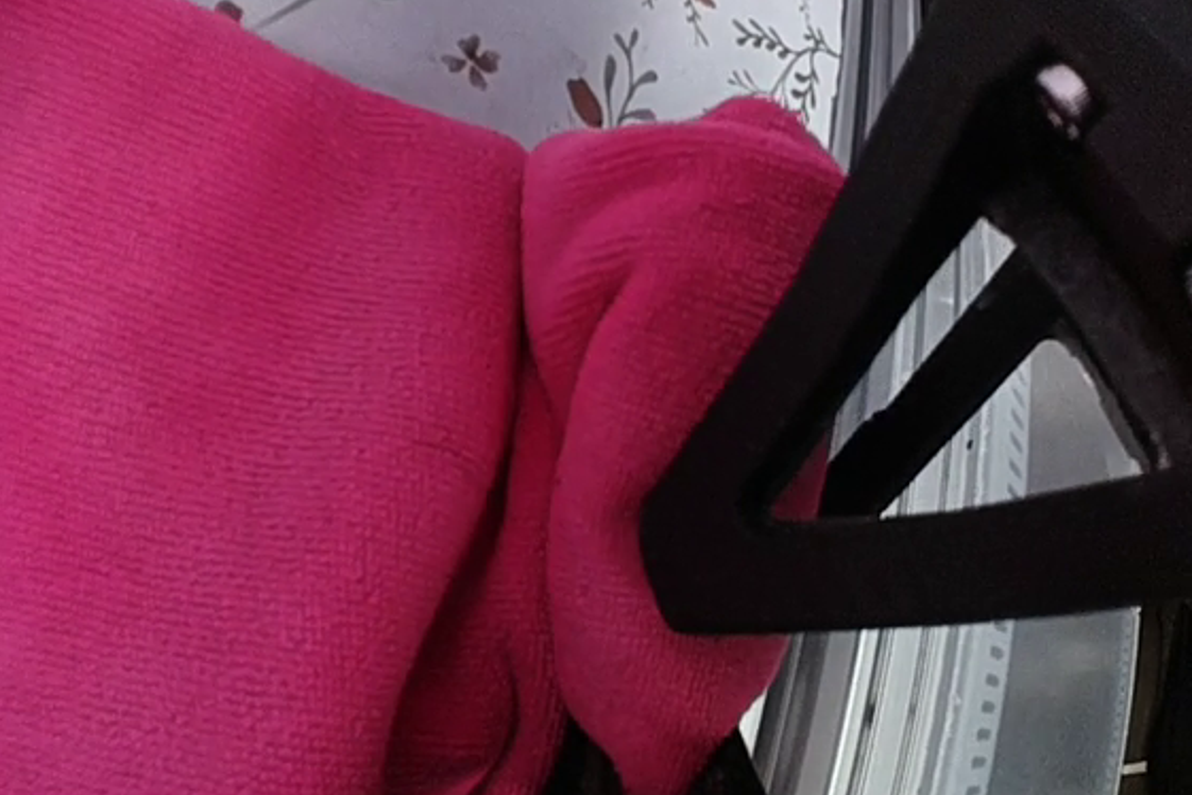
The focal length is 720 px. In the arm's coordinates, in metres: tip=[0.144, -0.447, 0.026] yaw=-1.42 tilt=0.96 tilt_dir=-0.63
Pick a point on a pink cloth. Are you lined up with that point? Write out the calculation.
Pink cloth: at (347, 373)
Where the gripper would land if lowered vertically: (550, 711)
Error right in the image ≈ -0.041 m
Error up in the image ≈ 0.049 m
Image right, in the arm's axes = (cos(yaw), sin(yaw)) = (cos(-1.42), sin(-1.42)) = (0.150, -0.989)
Image up, in the arm's axes = (-sin(yaw), cos(yaw)) = (0.989, 0.150)
Move = error right * image right + error up * image up = -0.041 * (0.150, -0.989) + 0.049 * (0.989, 0.150) = (0.042, 0.048) m
Goal = tip + move = (0.144, -0.447) + (0.042, 0.048) = (0.186, -0.399) m
Length of the move = sqrt(0.042^2 + 0.048^2) = 0.064 m
Lined up (within 0.02 m)? 0.064 >= 0.02, so no
